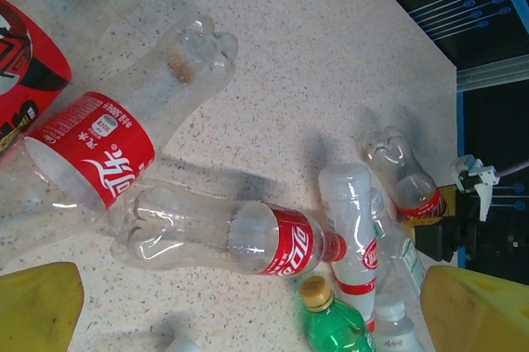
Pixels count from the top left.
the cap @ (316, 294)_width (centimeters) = 3.0
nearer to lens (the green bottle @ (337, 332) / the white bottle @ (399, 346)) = green bottle
